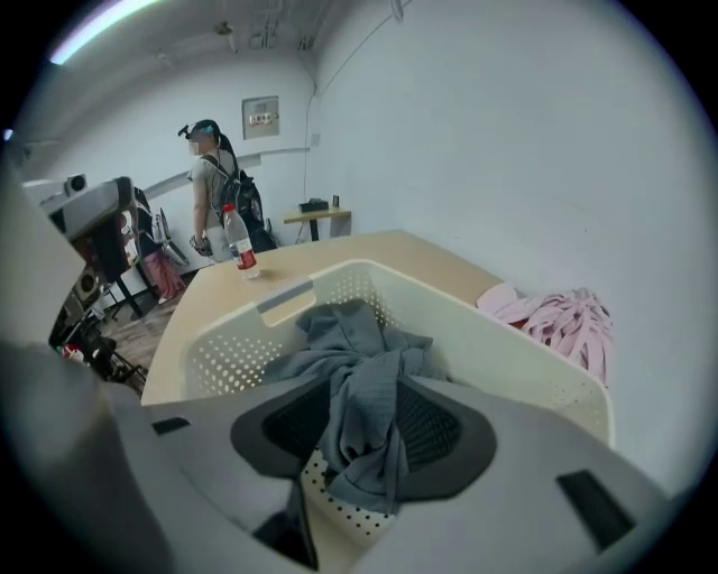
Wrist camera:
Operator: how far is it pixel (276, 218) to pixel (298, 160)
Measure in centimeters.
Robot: approximately 89.0 cm
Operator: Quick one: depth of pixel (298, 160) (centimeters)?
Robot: approximately 195.3 cm
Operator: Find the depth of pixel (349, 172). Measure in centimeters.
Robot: approximately 134.1 cm
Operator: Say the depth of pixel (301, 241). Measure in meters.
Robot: approximately 2.637 m
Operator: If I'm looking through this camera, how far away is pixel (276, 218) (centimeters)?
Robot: approximately 227.2 cm
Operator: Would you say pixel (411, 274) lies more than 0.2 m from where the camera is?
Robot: yes
